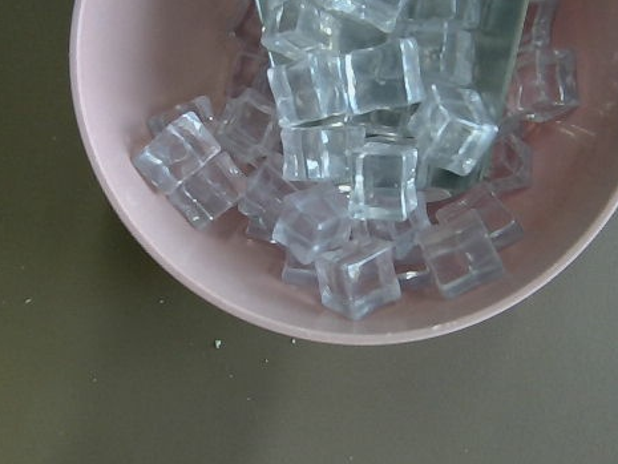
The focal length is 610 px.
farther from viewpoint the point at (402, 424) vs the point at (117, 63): The point at (402, 424)
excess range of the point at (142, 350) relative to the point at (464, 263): 8.0 centimeters
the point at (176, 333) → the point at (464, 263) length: 15.1 centimeters
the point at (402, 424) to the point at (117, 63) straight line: 20.8 centimeters
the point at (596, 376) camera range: 29.7 centimeters
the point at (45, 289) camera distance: 30.7 centimeters
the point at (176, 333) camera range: 30.5 centimeters
